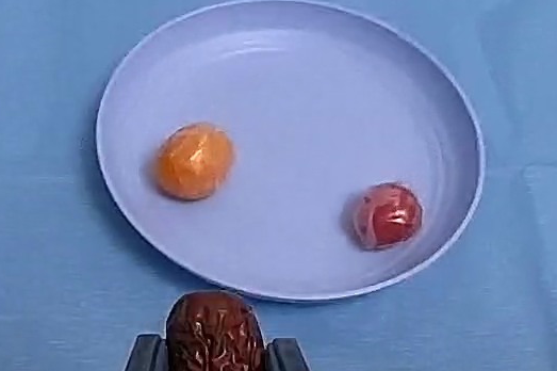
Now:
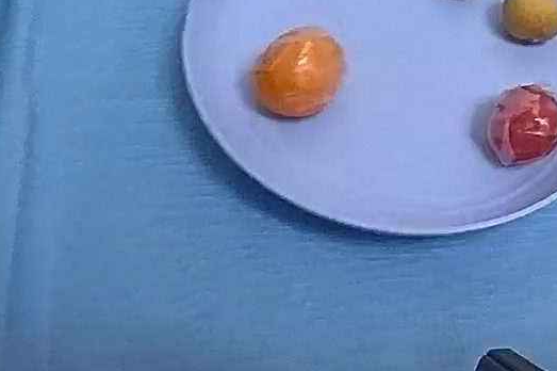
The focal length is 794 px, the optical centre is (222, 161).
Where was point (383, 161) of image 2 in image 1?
[263, 240]
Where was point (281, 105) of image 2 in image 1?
[178, 187]
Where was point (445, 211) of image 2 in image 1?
[315, 284]
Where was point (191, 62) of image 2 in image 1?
[102, 144]
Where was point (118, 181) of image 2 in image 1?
[32, 244]
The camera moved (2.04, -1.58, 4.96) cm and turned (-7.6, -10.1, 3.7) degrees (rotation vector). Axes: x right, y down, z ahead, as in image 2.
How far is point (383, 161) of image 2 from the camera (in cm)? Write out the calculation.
In image 1: (263, 240)
Lens distortion: small
With the camera's turn undone = (263, 240) rotated by (7.6, 10.1, -3.7) degrees = (407, 127)
Shift in y = 127 - 161 = -34 px
Pixels from centre = 127 - 161 = -34 px
Depth = (focal length * move down - pixels from centre * move ahead) / shift = (794 * (-1.58) - (-34) * 4.96) / (-34) = (-1254.52 - (-168.64)) / (-34) = -1085.88 / (-34) = 31.9 cm
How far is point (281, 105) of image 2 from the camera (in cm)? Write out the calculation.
In image 1: (178, 187)
Lens distortion: small
With the camera's turn undone = (178, 187) rotated by (7.6, 10.1, -3.7) degrees = (317, 79)
Shift in x = 317 - 281 = 36 px
Pixels from centre = 317 - 222 = 95 px
Depth = (focal length * move right - pixels from centre * move ahead) / shift = (794 * 2.04 - 95 * 4.96) / 36 = (1619.76 - 471.2) / 36 = 1148.56 / 36 = 31.9 cm
